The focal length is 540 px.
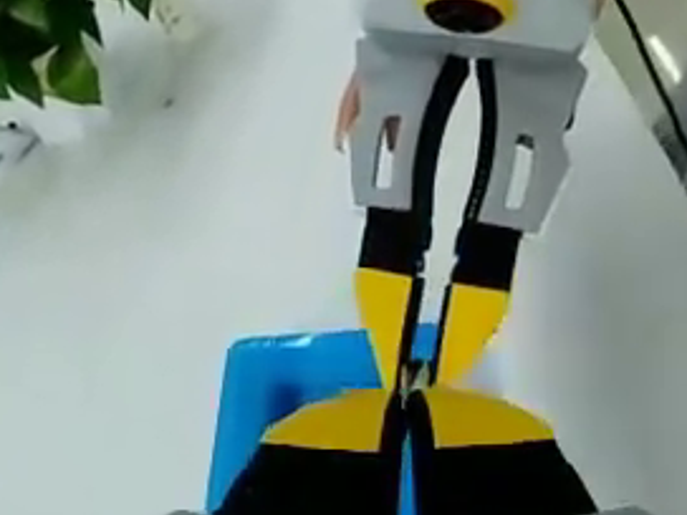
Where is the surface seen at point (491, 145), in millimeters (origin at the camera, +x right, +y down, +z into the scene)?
(51, -38, 176)

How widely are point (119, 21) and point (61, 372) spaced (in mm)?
710

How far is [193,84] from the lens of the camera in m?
0.61

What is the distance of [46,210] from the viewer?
1.754 feet

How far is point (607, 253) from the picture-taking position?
322 mm

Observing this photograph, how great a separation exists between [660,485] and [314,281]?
263 mm

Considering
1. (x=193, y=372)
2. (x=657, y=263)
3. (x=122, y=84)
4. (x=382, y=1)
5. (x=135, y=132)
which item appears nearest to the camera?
(x=382, y=1)

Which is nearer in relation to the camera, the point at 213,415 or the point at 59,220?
the point at 213,415

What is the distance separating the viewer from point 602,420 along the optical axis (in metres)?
0.26

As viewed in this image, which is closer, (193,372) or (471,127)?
(193,372)

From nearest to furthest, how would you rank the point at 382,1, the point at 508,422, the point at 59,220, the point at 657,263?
the point at 508,422
the point at 382,1
the point at 657,263
the point at 59,220

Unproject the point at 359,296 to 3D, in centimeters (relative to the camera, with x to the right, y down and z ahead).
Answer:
(0.6, 1.4, 18.9)

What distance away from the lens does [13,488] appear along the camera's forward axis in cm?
33.0

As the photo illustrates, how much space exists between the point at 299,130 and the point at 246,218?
0.11 meters

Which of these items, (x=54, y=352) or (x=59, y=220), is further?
(x=59, y=220)

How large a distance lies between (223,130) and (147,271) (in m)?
0.18

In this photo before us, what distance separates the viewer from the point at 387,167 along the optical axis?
0.619 feet

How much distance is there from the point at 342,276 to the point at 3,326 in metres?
0.34

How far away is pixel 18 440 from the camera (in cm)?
35.7

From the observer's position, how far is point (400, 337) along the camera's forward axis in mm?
186

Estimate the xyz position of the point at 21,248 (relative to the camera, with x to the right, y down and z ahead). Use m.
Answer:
(-0.351, 0.008, 0.506)

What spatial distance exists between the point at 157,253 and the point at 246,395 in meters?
0.20

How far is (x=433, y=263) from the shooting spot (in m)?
0.36
